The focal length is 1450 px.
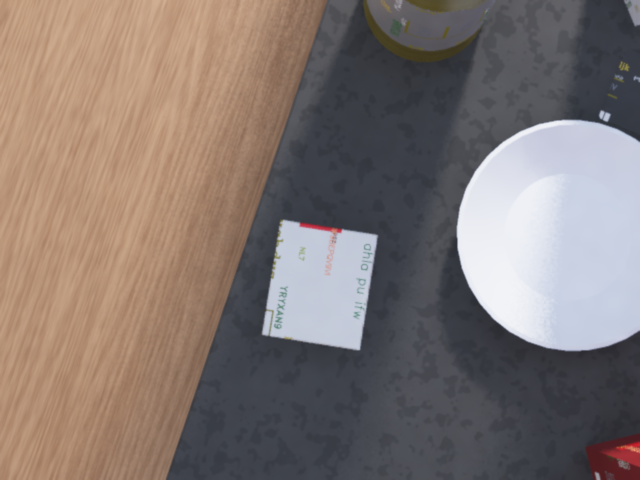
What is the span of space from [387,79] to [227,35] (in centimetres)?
86.5

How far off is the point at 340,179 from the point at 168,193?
0.852m

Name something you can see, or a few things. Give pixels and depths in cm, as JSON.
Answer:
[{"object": "plate", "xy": [557, 235], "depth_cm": 102.0}]

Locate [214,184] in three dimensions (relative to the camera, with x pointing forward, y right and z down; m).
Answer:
(1.853, -0.134, -0.071)

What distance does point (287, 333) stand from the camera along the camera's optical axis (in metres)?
0.989

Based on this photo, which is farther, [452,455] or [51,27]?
[51,27]

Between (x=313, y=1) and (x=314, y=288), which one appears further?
(x=313, y=1)

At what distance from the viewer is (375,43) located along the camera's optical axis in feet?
3.390

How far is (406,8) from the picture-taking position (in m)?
0.894

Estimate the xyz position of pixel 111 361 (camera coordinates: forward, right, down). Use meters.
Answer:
(1.836, -0.263, 0.153)

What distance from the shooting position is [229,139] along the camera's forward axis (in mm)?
1857

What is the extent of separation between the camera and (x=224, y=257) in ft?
6.057

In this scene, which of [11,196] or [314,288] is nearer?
[314,288]

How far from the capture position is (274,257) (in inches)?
40.24

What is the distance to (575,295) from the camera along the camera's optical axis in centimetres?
101.7

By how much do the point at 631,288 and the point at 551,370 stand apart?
0.080 m

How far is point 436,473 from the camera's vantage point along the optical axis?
101.1 cm

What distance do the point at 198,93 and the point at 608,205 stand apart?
92.8 cm
